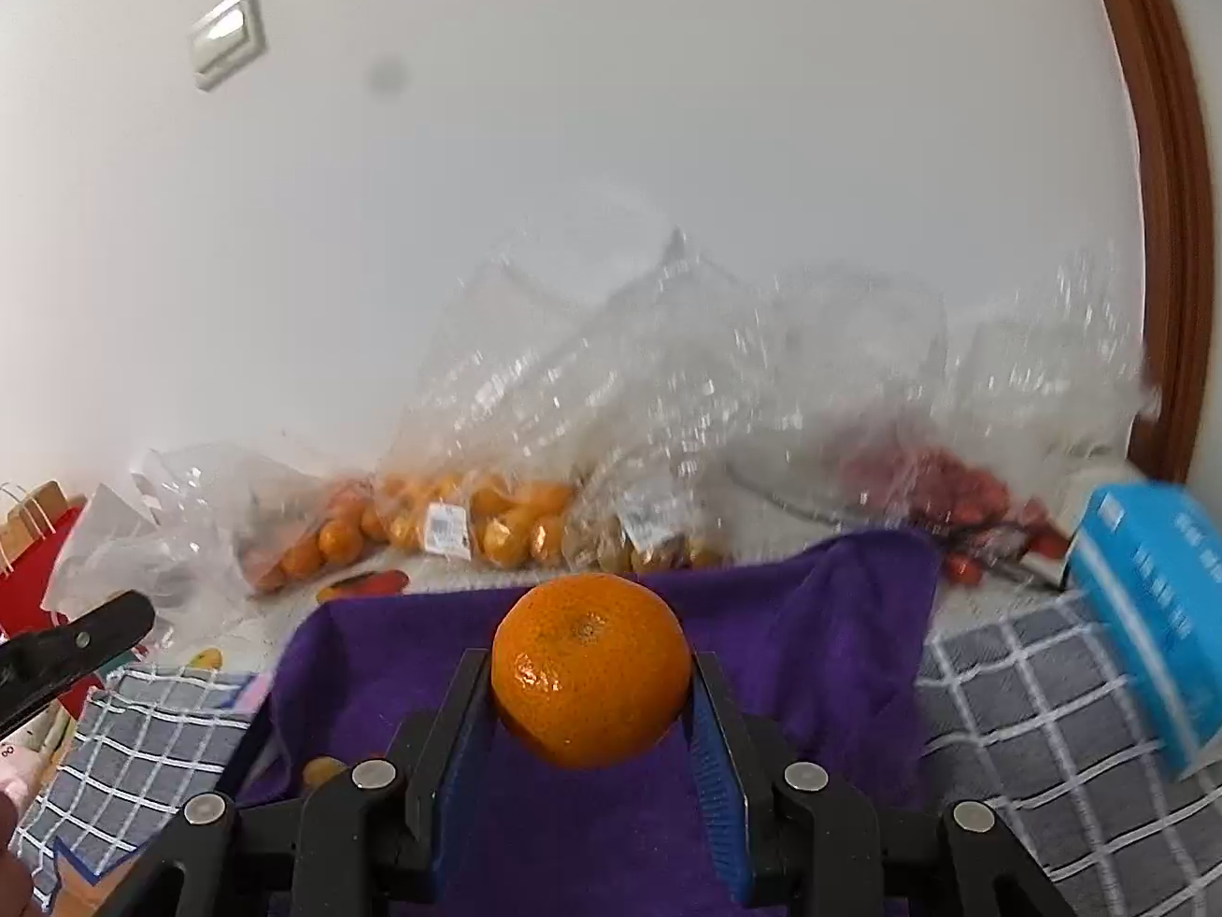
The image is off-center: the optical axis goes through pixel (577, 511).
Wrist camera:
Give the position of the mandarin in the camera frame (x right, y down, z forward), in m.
[0.000, 0.027, 0.102]
